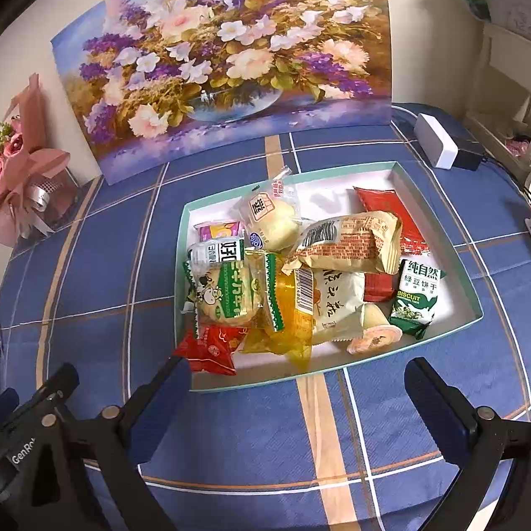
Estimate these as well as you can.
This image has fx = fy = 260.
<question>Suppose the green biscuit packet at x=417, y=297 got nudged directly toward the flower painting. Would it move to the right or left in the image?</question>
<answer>left</answer>
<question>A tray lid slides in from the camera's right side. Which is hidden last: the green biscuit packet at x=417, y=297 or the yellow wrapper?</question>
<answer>the yellow wrapper</answer>
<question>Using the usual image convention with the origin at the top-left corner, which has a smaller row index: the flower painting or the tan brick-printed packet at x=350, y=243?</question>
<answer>the flower painting</answer>
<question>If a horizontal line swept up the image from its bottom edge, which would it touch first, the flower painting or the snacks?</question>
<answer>the snacks</answer>
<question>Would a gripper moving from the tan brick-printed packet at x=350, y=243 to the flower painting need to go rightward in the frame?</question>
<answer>no</answer>
